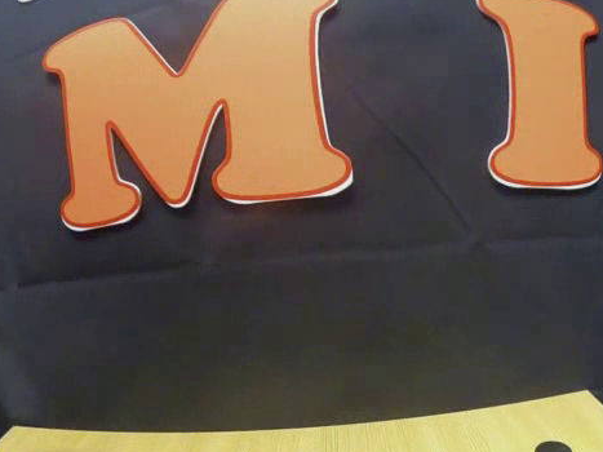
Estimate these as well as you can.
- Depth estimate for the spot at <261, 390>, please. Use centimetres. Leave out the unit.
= 55.9
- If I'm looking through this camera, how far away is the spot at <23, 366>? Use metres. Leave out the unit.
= 0.575
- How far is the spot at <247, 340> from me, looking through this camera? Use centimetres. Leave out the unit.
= 53.5
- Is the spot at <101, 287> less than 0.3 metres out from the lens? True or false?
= false
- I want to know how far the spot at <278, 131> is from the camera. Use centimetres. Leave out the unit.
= 45.6
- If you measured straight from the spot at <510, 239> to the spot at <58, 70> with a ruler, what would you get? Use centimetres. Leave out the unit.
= 63.7
